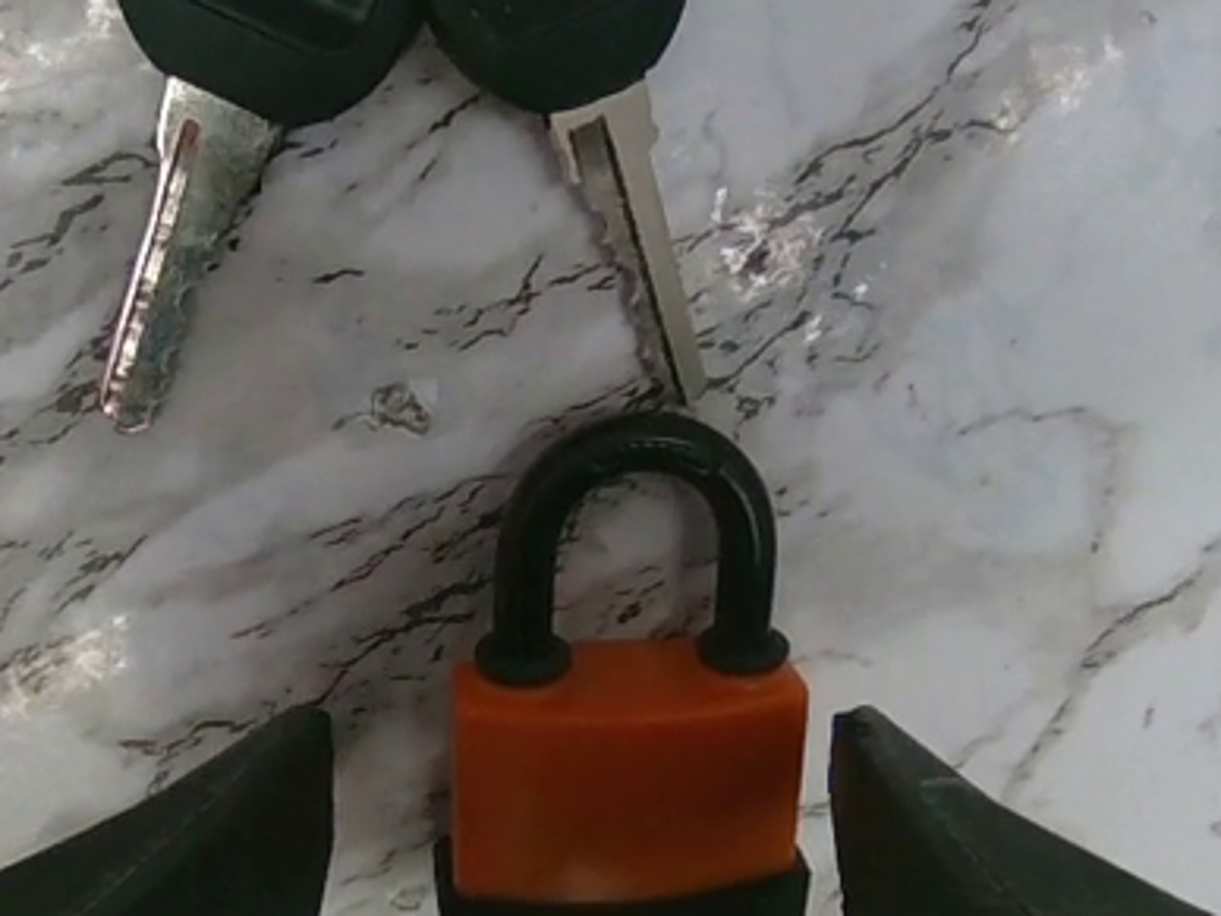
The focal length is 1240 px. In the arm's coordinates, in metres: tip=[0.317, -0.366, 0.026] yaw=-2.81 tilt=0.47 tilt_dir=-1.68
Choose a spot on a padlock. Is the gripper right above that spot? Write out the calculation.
Padlock: pixel (621, 876)
Where the gripper would land: (582, 733)
Offset right in the image ≈ 0.003 m
Offset up in the image ≈ -0.013 m
Image right, in the arm's axes = (cos(yaw), sin(yaw)) = (cos(-2.81), sin(-2.81)) = (-0.946, -0.326)
Image up, in the arm's axes = (-sin(yaw), cos(yaw)) = (0.326, -0.946)
Move = offset right × image right + offset up × image up = 0.003 × (-0.946, -0.326) + (-0.013) × (0.326, -0.946) = (-0.007, 0.011) m
New position = tip + move = (0.317, -0.366) + (-0.007, 0.011) = (0.310, -0.355) m
Distance to move = √((-0.007)² + 0.011²) = 0.013 m
Lined up (within 0.02 m)? 0.013 < 0.02, so yes
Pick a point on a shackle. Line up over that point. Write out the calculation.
Shackle: pixel (523, 656)
Where the gripper would land: (582, 733)
Offset right in the image ≈ -0.006 m
Offset up in the image ≈ 0.013 m
Image right, in the arm's axes = (cos(yaw), sin(yaw)) = (cos(-2.81), sin(-2.81)) = (-0.946, -0.326)
Image up, in the arm's axes = (-sin(yaw), cos(yaw)) = (0.326, -0.946)
Move = offset right × image right + offset up × image up = -0.006 × (-0.946, -0.326) + 0.013 × (0.326, -0.946) = (0.010, -0.010) m
New position = tip + move = (0.317, -0.366) + (0.010, -0.010) = (0.327, -0.376) m
Distance to move = √(0.010² + (-0.010)²) = 0.014 m
Lined up before the move (within 0.02 m)? 0.014 < 0.02, so yes
